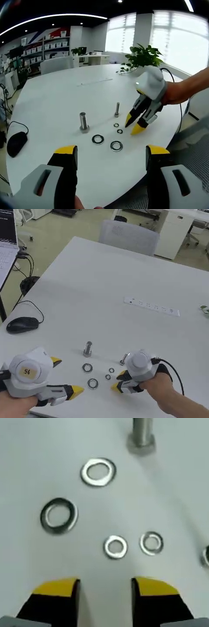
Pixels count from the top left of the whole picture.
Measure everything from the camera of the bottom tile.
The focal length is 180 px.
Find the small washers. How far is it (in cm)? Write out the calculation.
Pixel: (117, 546)
Endpoints: (103, 547), (127, 547)
Span in pixels = 127 − 103 = 24 px
Real span ≈ 1.9 cm
Distance from the camera = focal length × real span ÷ span in pixels = 180 × 1.9 ÷ 24 = 14.2 cm
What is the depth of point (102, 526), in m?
0.149
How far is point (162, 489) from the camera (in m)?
0.160
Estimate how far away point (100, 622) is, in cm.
11.0
